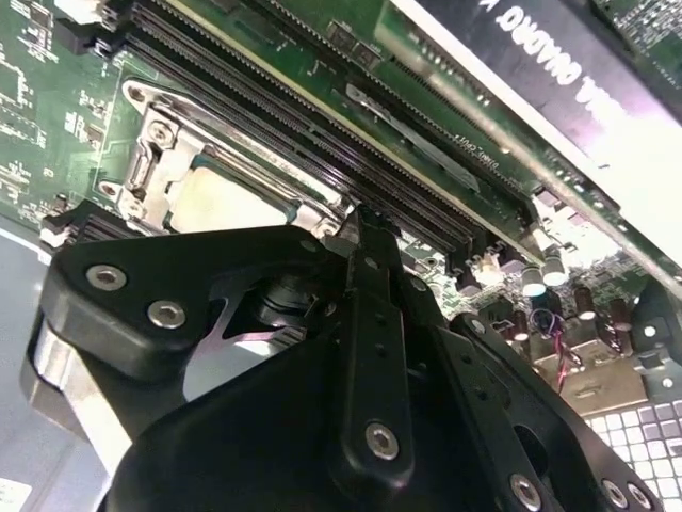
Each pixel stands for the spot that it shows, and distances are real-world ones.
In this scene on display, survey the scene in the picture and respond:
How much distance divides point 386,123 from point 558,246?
0.089m

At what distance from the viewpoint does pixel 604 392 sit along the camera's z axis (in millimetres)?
172

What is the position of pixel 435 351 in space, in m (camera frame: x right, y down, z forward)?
(0.021, 0.021, 0.092)

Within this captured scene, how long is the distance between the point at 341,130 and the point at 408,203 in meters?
0.036

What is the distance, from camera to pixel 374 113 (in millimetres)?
110

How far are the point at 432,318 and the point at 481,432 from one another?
42 millimetres

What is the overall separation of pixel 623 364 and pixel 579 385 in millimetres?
21

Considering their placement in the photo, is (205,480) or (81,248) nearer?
(205,480)

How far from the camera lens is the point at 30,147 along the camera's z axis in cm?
17.0

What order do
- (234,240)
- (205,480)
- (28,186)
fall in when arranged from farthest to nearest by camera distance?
(28,186)
(234,240)
(205,480)

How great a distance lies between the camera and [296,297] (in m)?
0.110

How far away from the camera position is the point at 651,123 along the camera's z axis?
49mm

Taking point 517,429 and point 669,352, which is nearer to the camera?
point 517,429

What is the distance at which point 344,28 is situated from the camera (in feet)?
0.374

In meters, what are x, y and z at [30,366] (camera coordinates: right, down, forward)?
(-0.056, 0.021, 0.076)

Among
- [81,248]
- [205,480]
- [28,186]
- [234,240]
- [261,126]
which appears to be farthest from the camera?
[28,186]

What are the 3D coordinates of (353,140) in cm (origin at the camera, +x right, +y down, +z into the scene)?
(0.5, -3.8, 14.1)

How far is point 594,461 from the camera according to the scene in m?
0.080

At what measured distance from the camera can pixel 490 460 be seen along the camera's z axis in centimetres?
6.6

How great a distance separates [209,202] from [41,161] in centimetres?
7.8

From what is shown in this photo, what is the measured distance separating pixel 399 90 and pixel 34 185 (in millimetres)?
167

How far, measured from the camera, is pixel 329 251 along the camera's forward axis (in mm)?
123

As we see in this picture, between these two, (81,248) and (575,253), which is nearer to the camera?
(81,248)
